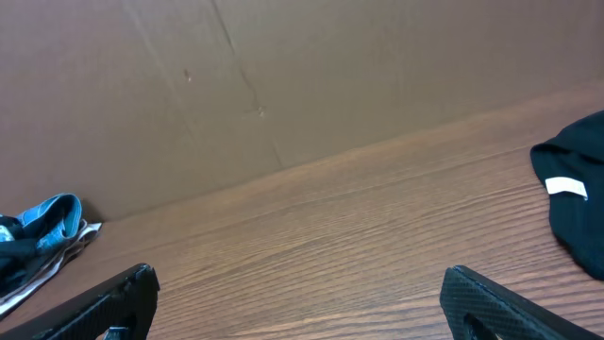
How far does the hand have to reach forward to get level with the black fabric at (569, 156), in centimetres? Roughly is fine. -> 28 centimetres.
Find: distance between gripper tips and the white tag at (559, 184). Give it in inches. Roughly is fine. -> 15 inches.
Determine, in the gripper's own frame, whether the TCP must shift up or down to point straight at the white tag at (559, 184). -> Down.
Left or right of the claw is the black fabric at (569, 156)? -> Right.
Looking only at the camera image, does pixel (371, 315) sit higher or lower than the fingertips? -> Lower.
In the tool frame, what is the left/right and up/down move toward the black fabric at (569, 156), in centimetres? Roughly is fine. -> 33 centimetres to the right, 7 centimetres down.
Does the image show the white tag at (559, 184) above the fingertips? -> Yes.
